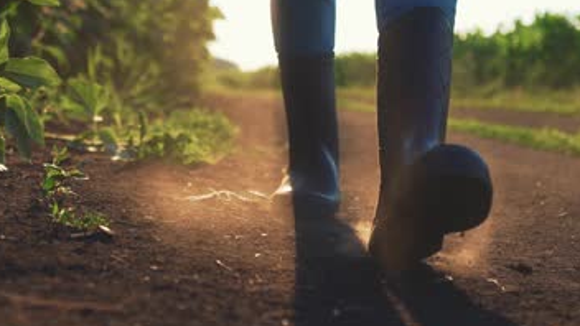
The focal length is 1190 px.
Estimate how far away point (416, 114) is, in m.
1.726
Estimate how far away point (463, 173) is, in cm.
155.0
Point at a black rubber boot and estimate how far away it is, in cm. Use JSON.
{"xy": [419, 147], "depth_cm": 170.0}
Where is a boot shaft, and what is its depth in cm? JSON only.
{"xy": [412, 84], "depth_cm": 174.5}
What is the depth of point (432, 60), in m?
1.761
